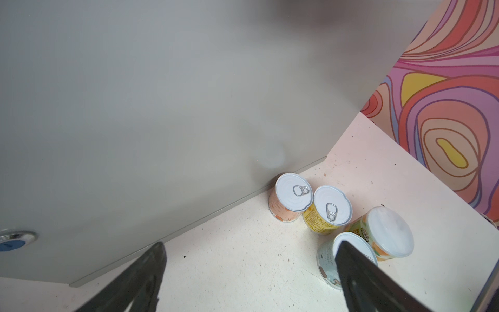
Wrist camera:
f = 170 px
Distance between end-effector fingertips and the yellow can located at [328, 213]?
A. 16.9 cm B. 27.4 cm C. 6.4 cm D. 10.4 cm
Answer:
B. 27.4 cm
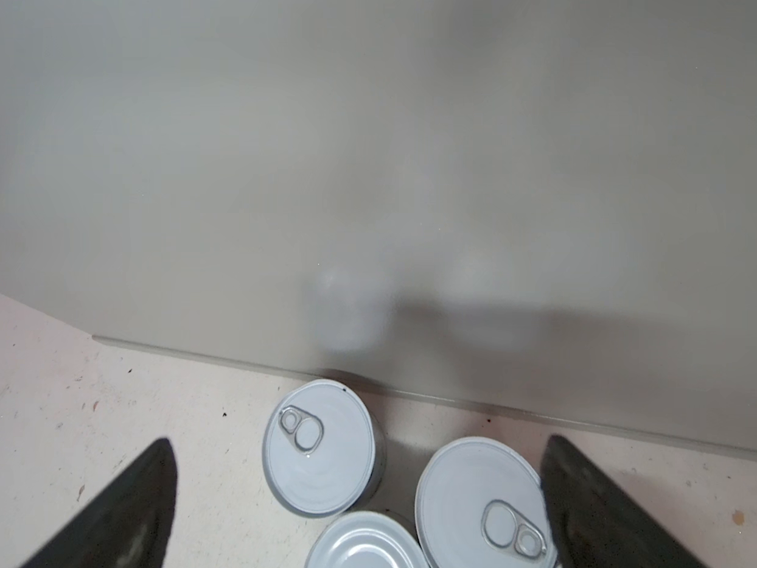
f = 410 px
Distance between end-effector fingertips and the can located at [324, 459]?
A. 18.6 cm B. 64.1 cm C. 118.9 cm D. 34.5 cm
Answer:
A. 18.6 cm
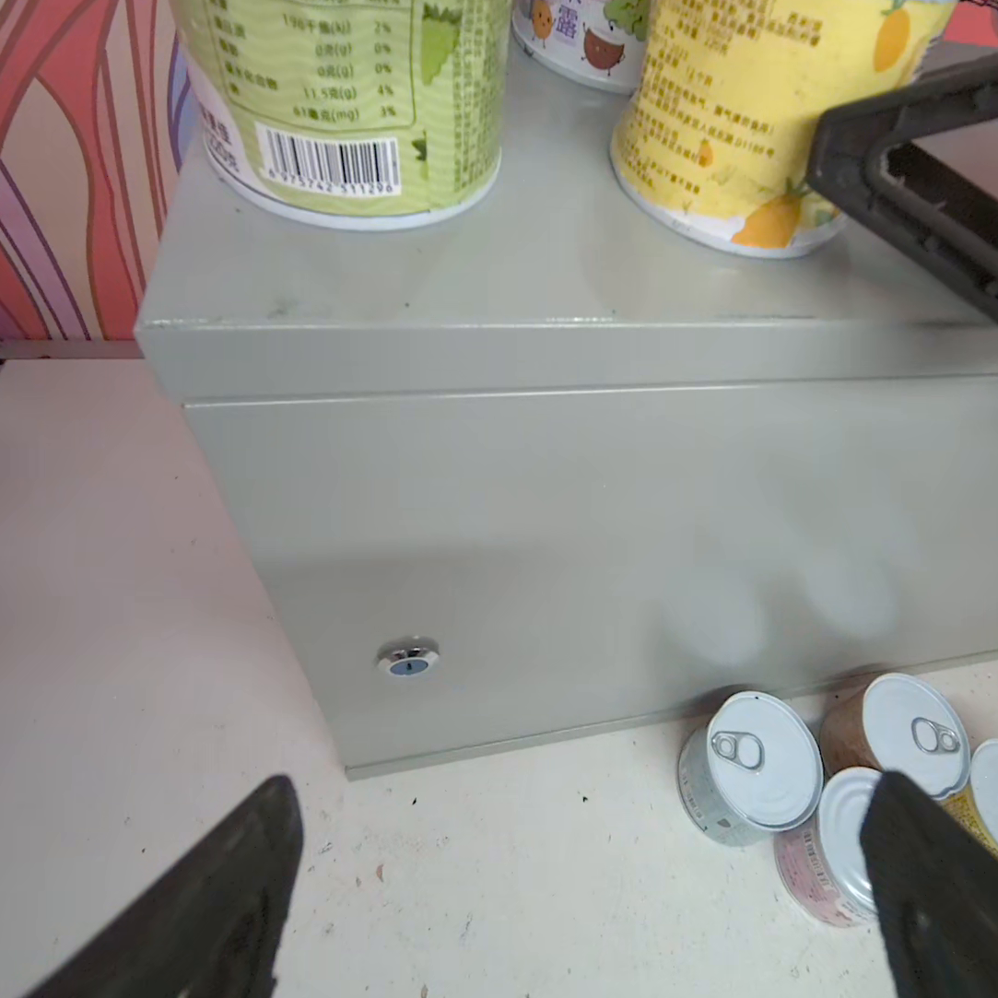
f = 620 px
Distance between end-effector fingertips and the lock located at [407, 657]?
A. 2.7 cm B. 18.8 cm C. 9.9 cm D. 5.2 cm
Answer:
B. 18.8 cm
